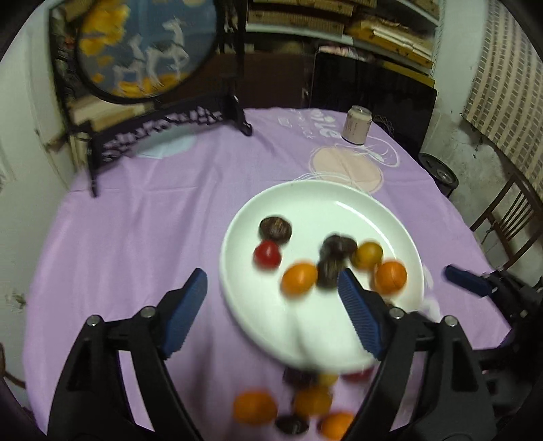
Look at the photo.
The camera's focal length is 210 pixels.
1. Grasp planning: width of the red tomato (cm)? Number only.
3.0
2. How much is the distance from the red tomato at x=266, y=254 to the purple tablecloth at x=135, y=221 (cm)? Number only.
20.6
